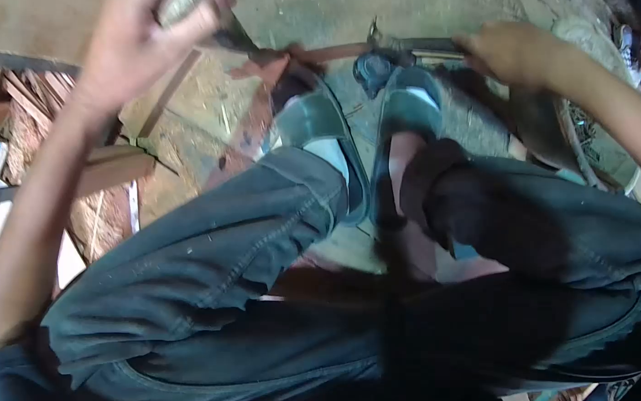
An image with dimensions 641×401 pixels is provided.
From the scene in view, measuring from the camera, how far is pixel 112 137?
1.650ft

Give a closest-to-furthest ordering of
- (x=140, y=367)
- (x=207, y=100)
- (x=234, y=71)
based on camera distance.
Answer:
(x=140, y=367) < (x=234, y=71) < (x=207, y=100)

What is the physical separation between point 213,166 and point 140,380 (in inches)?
16.81

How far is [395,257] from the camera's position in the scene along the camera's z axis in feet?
1.659

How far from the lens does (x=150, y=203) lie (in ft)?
1.772

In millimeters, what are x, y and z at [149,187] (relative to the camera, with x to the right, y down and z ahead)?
(-372, -35, 534)

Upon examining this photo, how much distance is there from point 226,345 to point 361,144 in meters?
0.387

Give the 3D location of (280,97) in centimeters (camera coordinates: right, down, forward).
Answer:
(-5.7, -15.6, 40.3)

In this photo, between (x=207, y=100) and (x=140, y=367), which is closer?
(x=140, y=367)

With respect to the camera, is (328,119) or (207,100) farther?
(207,100)

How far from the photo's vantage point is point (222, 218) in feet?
0.921

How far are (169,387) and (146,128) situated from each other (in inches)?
20.25

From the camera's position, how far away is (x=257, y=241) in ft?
0.933

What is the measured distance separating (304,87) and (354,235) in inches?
10.89

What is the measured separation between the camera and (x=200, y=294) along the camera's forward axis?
21.6 centimetres

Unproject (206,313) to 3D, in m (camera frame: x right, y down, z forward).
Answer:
(-0.100, 0.100, 0.221)

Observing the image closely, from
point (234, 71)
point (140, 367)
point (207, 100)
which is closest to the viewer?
point (140, 367)

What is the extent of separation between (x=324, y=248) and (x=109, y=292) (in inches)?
15.67

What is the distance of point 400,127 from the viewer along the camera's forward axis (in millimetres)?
404

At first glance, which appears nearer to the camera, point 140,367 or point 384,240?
point 140,367

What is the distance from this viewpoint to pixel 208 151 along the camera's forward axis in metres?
0.513

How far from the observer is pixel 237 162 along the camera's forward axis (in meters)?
0.509

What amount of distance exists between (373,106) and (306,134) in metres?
0.148
